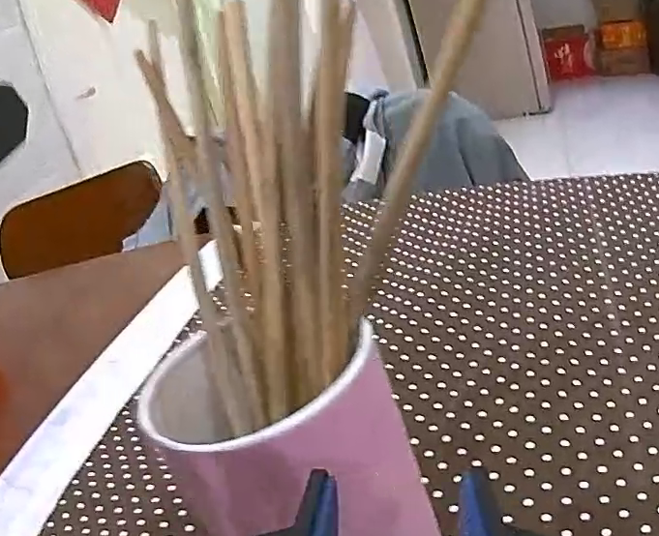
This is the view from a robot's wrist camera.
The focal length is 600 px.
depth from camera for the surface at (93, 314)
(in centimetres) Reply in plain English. The distance between the lens and the surface at (93, 314) is 59.5 cm.
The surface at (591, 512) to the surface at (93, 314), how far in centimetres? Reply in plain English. A straight line from the surface at (591, 512) to the surface at (93, 314) would be 52.4 cm long.
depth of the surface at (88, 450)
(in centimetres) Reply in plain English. The surface at (88, 450) appears at a camera distance of 37.2 cm.
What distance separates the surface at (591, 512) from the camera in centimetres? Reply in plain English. The picture puts the surface at (591, 512) at a depth of 21.5 cm.
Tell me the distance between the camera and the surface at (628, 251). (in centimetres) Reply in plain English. The surface at (628, 251) lies at roughly 38.8 cm from the camera.
